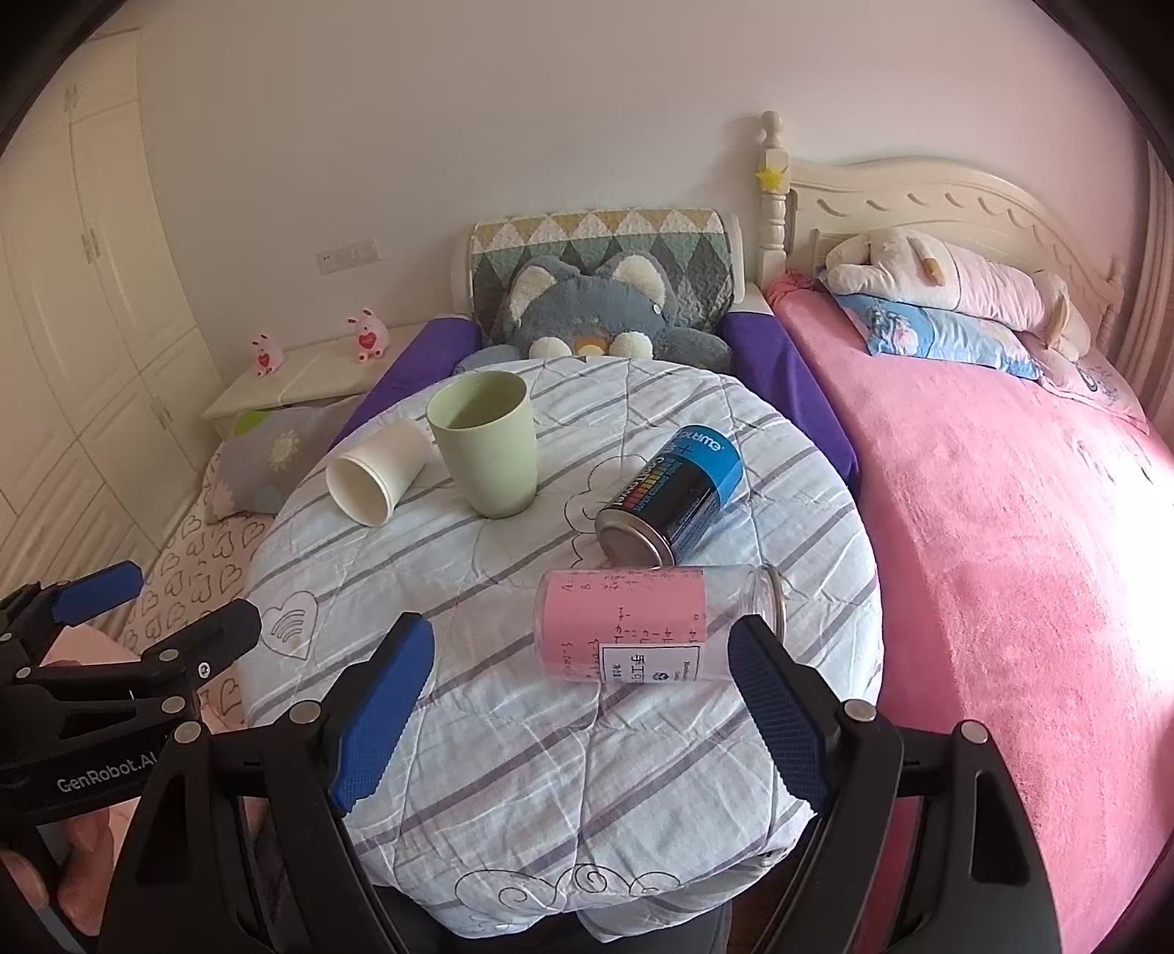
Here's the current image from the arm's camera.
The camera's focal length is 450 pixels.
1. Please say whether the green cup at pixel (467, 439) is too wide for gripper fingers that open to 3 centimeters.
Yes.
2. The blue-and-black can at pixel (662, 514) stays put; to reach it, must the grey plush at pixel (580, 306) move farther from the camera or closer to it?
Closer.
3. Moving the grey plush at pixel (580, 306) so it sits at the green cup at pixel (467, 439): farther from the camera, or closer to the camera?
Closer.
4. For a robot that picked up the green cup at pixel (467, 439), which way would it carry it to reach the blue-and-black can at pixel (662, 514), left or right in the frame?
Right.
5. If the grey plush at pixel (580, 306) stays put, does the pink label at pixel (588, 607) need a nudge closer to the camera or farther from the camera to meet it?
Farther.
6. vertically in the picture, does the grey plush at pixel (580, 306) go down or up to reach the pink label at pixel (588, 607)?
Down.
